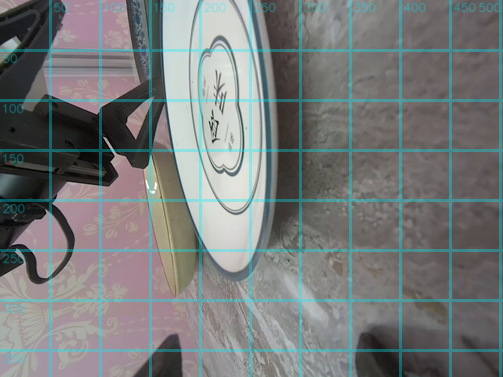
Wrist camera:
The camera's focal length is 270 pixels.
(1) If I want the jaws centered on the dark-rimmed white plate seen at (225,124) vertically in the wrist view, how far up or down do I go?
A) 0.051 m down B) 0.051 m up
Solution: B)
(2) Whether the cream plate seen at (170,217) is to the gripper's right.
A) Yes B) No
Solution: B)
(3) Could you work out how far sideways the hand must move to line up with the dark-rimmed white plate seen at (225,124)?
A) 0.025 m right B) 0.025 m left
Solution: B)
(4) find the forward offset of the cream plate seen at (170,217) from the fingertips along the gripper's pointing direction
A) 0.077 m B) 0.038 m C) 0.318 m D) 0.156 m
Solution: D)
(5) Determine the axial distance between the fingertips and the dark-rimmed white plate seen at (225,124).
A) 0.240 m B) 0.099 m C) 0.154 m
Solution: B)
